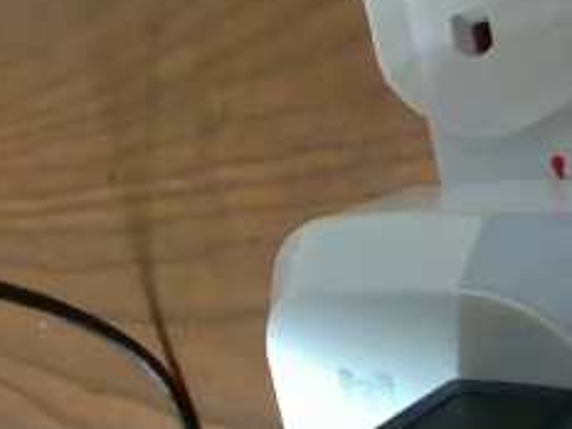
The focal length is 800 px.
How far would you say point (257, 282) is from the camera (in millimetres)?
202

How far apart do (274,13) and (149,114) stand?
5.6 cm

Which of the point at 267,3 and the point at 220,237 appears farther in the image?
the point at 220,237

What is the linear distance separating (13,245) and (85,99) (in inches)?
3.21

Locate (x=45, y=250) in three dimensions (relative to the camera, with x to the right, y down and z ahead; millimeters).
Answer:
(-79, 12, 278)

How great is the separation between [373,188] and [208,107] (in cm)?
5.2

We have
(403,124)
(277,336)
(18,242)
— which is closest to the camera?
(277,336)

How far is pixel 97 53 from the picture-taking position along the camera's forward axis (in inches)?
8.90

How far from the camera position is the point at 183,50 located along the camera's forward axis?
20.0 cm

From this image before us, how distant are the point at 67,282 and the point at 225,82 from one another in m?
0.113

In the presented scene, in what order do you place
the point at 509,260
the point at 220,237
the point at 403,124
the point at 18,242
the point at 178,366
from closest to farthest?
the point at 509,260 → the point at 403,124 → the point at 220,237 → the point at 178,366 → the point at 18,242

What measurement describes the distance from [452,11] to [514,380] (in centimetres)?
5.5

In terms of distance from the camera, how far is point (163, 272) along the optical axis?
231 mm

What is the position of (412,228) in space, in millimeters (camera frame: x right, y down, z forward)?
(15, 2, 94)

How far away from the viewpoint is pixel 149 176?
224 millimetres

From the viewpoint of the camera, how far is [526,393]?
7.5cm

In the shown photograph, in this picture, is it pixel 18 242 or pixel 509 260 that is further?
pixel 18 242

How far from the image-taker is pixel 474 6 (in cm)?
10.8

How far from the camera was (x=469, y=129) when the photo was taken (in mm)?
113

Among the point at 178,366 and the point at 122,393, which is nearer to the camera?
the point at 178,366

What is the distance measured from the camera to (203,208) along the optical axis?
0.211m

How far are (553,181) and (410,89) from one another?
0.082 feet

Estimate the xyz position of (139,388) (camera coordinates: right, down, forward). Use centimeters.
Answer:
(-4.5, 5.5, 25.8)
